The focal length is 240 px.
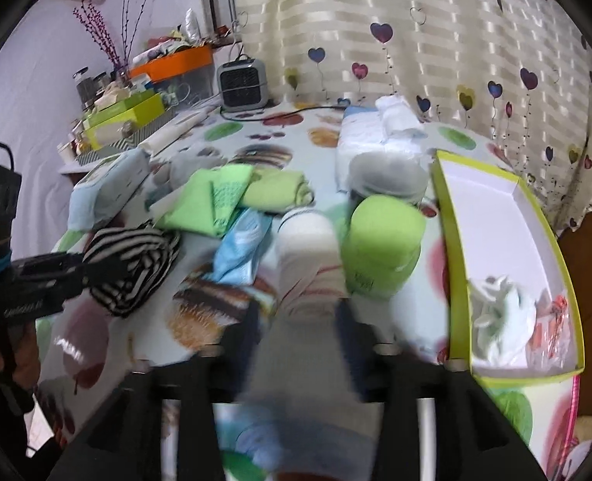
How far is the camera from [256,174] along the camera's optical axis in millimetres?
207

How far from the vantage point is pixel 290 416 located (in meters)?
0.119

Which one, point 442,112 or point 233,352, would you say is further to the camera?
point 442,112

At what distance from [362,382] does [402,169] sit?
0.175m

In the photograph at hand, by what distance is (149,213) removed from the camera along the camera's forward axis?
269mm

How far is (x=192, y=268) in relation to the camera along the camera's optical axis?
0.669 ft

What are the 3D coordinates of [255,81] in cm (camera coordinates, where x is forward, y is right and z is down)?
(45.8, -9.4, -37.0)

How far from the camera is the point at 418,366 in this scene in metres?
0.061

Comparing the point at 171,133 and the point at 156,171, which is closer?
the point at 156,171

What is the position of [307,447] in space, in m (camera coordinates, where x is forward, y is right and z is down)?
(0.104, 0.007, 0.125)

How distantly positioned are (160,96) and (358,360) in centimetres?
83.4

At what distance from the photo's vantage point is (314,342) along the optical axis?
154 millimetres

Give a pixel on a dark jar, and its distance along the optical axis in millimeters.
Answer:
(386, 175), 177 millimeters

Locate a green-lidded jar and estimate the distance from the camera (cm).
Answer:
(382,241), 13.3 cm

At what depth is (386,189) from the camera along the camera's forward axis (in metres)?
0.166

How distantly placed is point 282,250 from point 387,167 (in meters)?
0.113

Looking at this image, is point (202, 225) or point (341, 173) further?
point (341, 173)

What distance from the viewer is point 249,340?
0.283 feet

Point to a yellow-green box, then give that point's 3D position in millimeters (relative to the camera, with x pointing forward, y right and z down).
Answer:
(452, 256), at (174, 135, 13)

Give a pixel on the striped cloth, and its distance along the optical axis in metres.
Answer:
[131, 256], 0.154 metres

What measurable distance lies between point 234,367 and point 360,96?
68.6 centimetres
